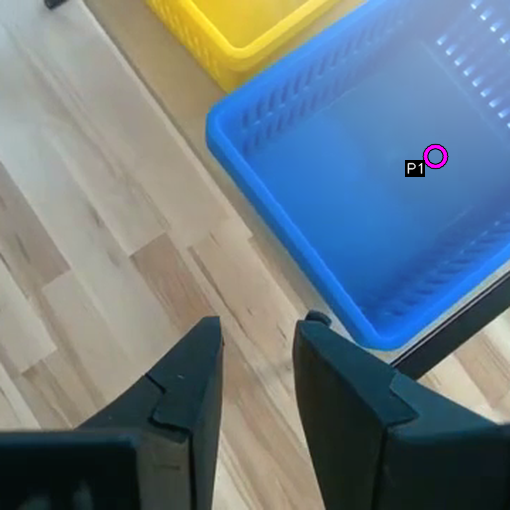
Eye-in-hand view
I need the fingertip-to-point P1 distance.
18.8 cm.
